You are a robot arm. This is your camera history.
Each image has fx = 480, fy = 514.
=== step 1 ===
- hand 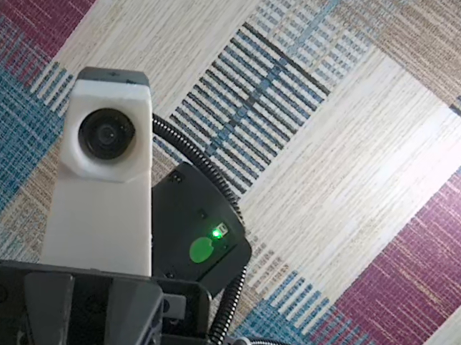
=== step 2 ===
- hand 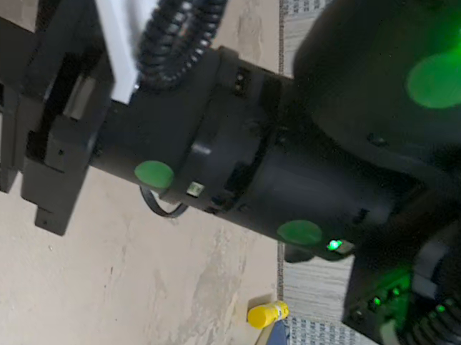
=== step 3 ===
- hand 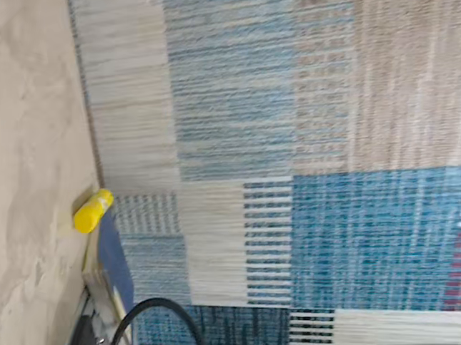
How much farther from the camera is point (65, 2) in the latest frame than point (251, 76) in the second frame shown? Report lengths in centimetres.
33.7 cm.

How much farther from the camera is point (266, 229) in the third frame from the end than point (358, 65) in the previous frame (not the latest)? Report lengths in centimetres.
63.9 cm.

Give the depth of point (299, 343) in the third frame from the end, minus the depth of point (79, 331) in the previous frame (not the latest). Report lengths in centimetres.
47.3 cm.

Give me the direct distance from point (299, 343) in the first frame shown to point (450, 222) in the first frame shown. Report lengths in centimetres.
~26.7 cm.

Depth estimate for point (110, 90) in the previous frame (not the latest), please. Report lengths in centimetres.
~15.2 cm.

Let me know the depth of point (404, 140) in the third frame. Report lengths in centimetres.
~68.0 cm.

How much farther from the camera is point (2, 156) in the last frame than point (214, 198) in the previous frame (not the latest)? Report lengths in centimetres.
15.5 cm.

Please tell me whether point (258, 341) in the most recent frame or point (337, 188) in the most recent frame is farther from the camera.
Point (258, 341) in the most recent frame.

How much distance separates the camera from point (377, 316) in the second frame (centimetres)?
~18.8 cm.

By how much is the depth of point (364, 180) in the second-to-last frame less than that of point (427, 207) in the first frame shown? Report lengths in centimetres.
64.0 cm.

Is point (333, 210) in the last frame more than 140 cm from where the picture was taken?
Nope.

